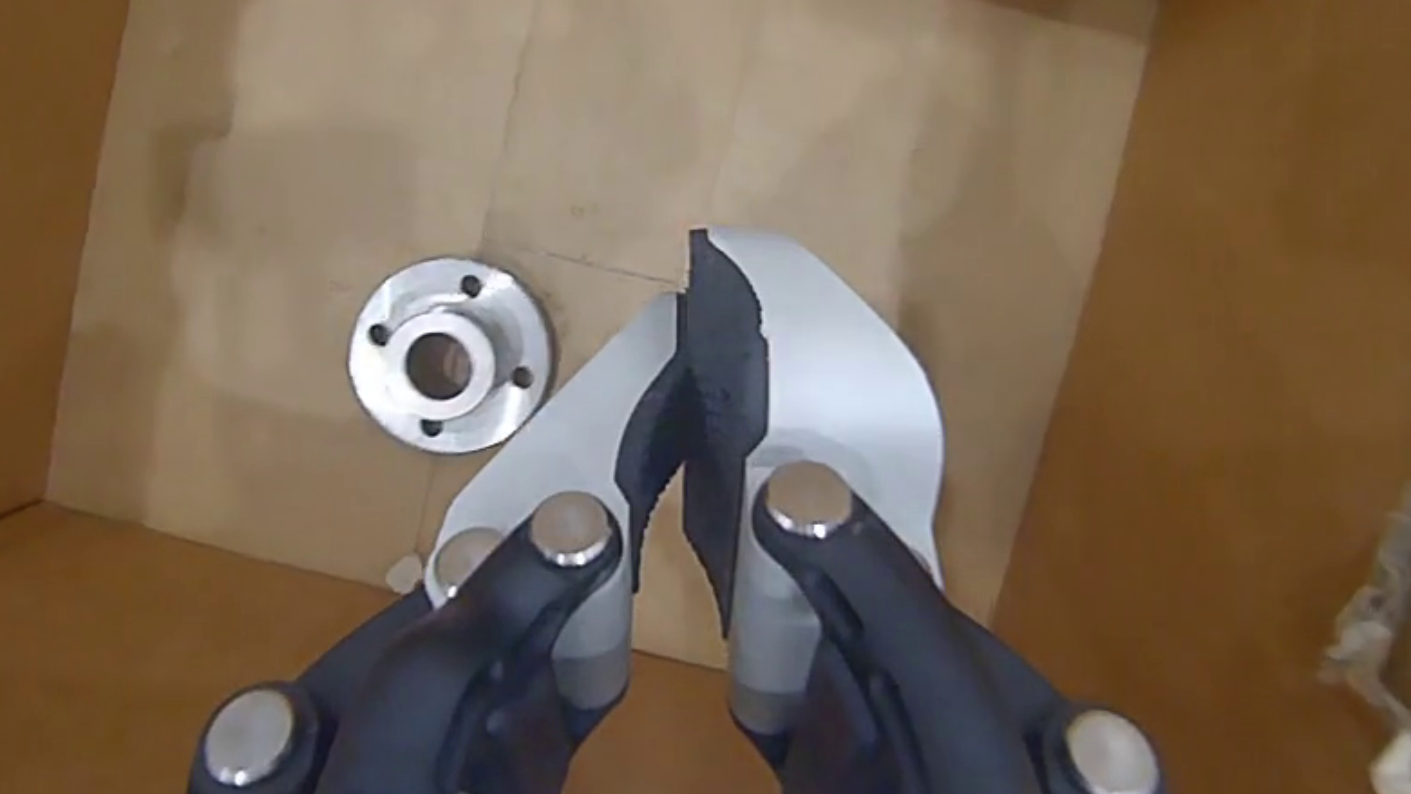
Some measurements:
In reality, the round metal flange at (447,355) is 5.7 centimeters wide.
